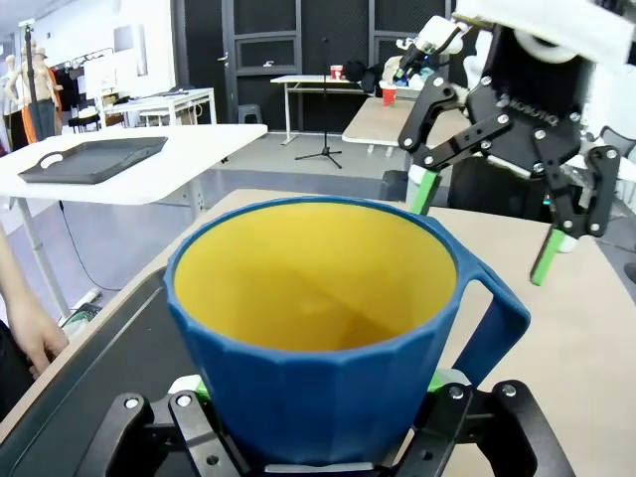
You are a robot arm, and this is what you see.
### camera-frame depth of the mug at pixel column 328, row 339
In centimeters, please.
14.4cm

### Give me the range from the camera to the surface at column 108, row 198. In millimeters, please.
620mm

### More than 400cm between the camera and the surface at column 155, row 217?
No

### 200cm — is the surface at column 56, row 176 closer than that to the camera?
Yes

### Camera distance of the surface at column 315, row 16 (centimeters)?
366.9cm

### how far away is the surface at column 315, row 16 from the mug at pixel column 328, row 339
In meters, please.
4.470m

